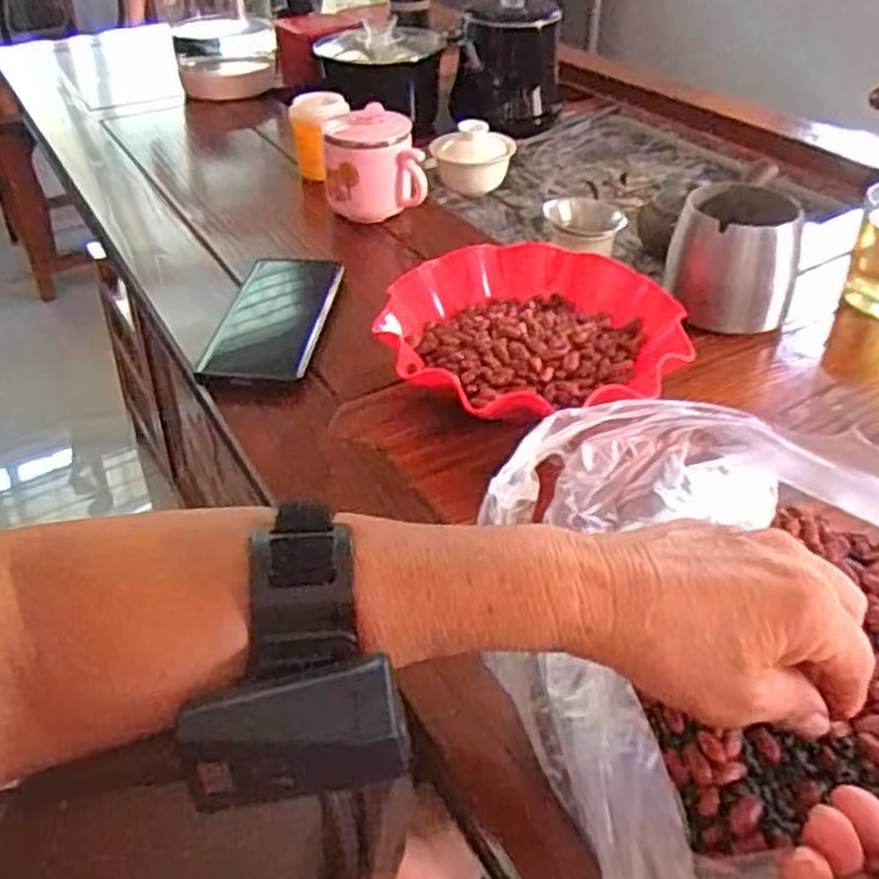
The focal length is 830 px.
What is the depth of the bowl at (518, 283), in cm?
55.0
